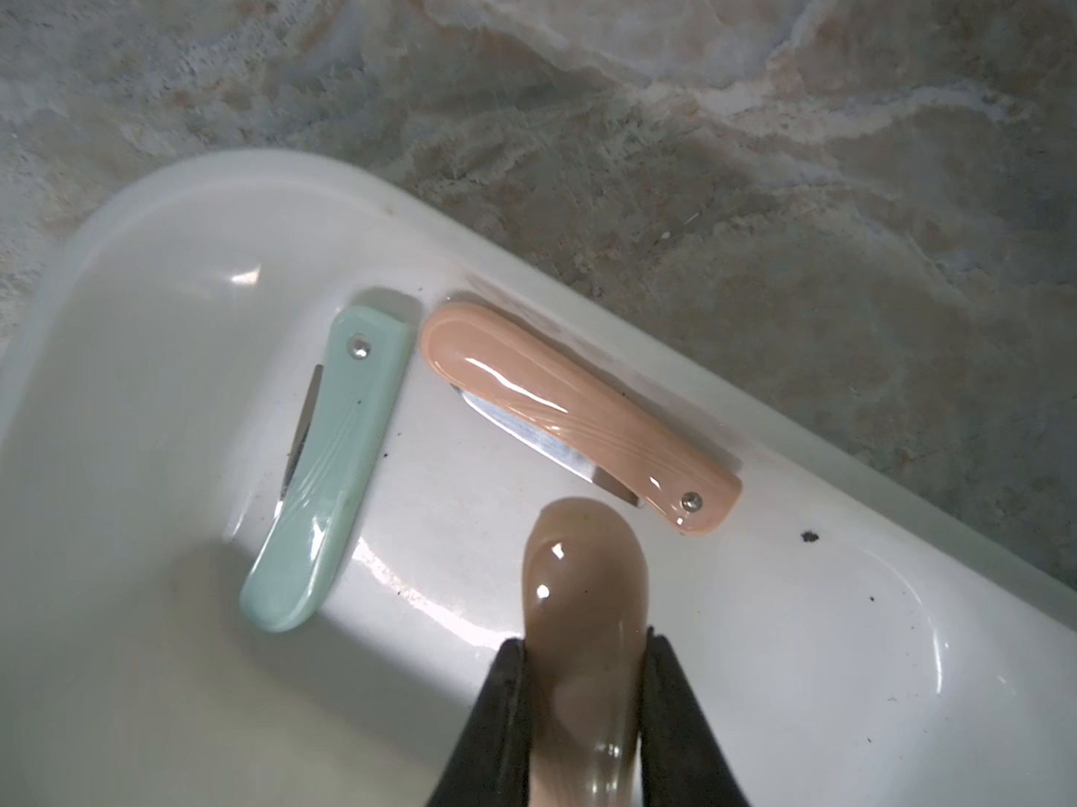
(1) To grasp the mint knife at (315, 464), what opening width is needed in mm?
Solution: 22 millimeters.
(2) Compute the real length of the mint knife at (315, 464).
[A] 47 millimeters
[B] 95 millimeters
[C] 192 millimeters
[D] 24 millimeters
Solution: [B]
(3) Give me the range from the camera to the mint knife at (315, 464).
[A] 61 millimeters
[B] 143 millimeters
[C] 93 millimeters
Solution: [B]
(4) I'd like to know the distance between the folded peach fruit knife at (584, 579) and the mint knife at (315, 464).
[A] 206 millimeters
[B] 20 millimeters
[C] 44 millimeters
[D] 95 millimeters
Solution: [D]
